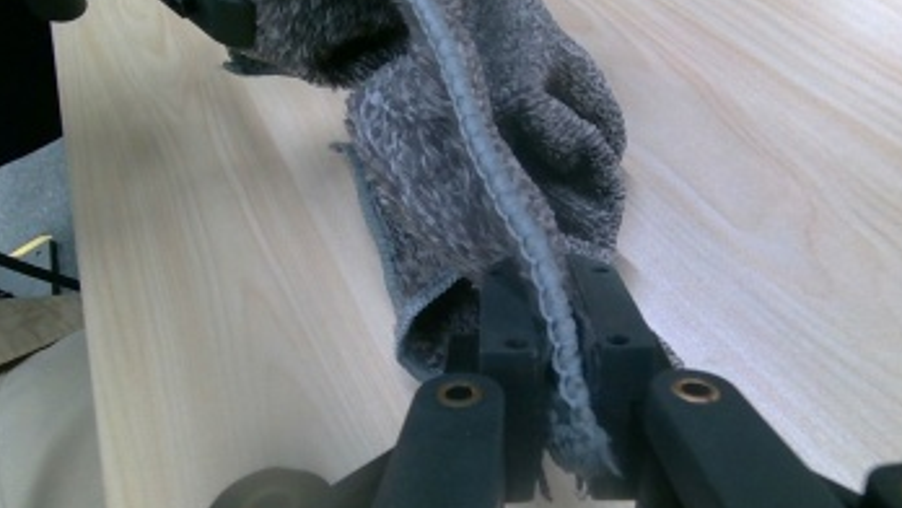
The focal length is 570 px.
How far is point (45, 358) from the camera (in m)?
0.30
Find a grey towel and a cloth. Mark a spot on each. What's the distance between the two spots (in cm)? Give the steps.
Grey towel: at (511, 172), depth ≈ 10.5 cm
Cloth: at (27, 491), depth ≈ 26.3 cm
Offset in the image plane ≈ 25.4 cm
Depth offset = 26.3 - 10.5 = 15.8 cm
Distance = √(offset in the image plane² + depth offset²) = √(25.4² + 15.8²) = 29.9 cm
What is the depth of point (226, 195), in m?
0.26
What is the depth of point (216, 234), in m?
0.25
